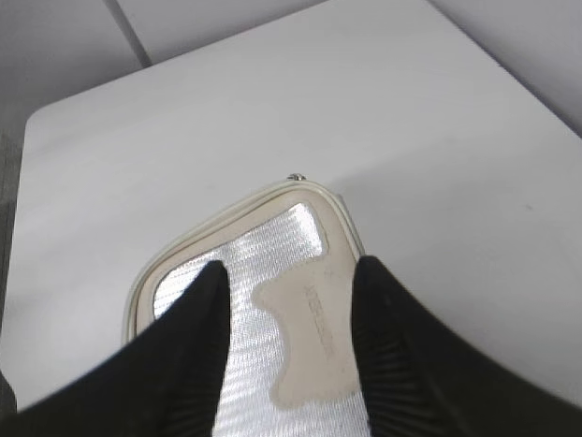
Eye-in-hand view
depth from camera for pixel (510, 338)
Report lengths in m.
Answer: 0.341 m.
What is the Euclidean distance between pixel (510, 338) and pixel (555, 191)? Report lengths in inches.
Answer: 5.6 in.
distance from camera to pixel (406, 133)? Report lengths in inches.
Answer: 19.0 in.
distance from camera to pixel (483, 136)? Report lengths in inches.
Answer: 17.8 in.
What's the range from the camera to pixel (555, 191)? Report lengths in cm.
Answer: 39.7 cm.
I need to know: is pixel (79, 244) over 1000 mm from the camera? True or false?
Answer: False.
